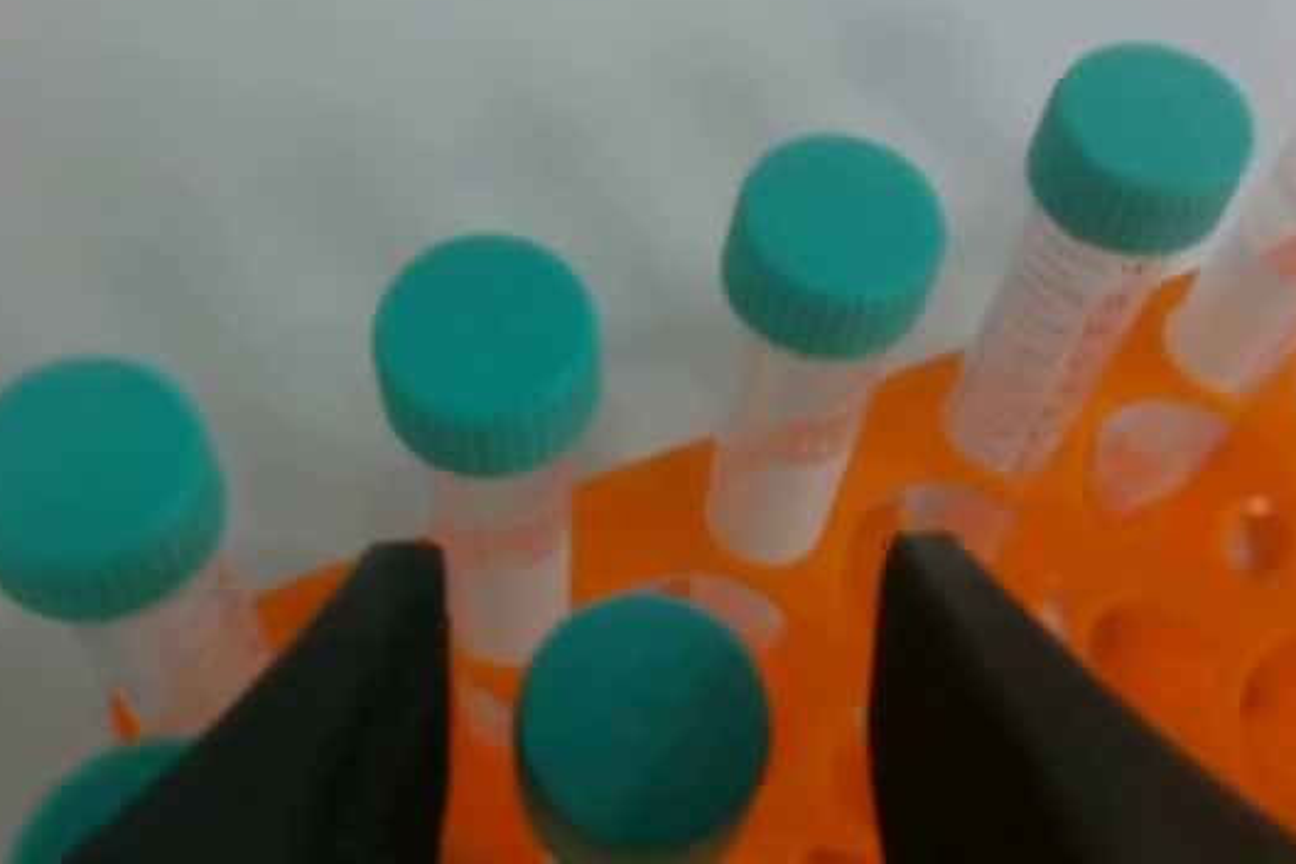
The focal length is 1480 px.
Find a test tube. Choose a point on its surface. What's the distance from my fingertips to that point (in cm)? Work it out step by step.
Where the fingertips would meet: pixel (666, 646), depth ≈ 12.4 cm
Test tube: pixel (644, 747), depth ≈ 10.6 cm
Forward = object depth − fingertip depth = 10.6 − 12.4 = -1.8 cm
Right of the fingertips ≈ -0.2 cm
Down from the fingertips ≈ 0.3 cm
Straight-line distance = √(forward² + right² + down²) = √((-1.8)² + (-0.2)² + 0.3²) = 1.8 cm
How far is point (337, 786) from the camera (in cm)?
8.5
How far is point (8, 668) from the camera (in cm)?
22.7
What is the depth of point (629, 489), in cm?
18.7
